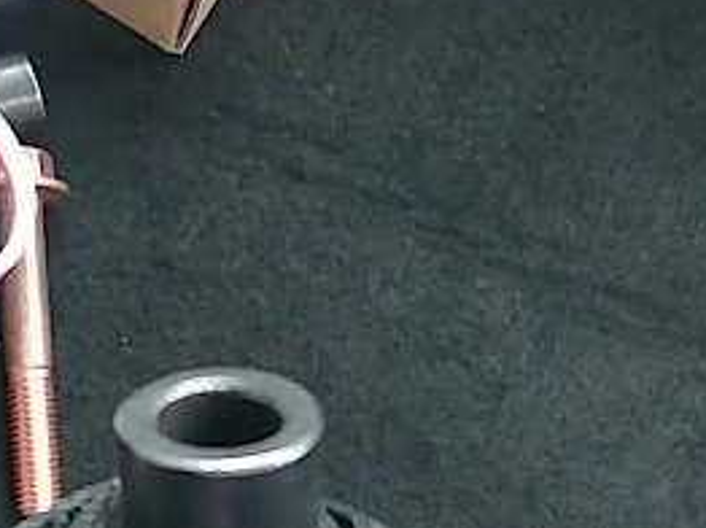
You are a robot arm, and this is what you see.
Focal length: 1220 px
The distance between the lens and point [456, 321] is 30.2 centimetres.
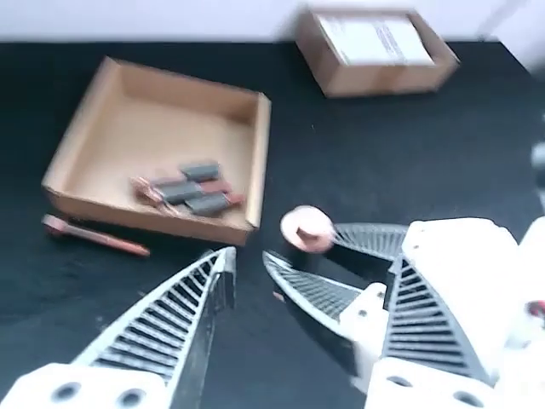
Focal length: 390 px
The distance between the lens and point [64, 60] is 41.1 centimetres.
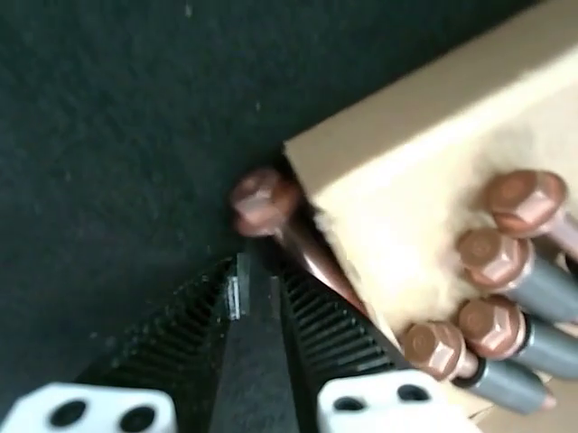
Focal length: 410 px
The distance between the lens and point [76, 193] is 11.5 centimetres.
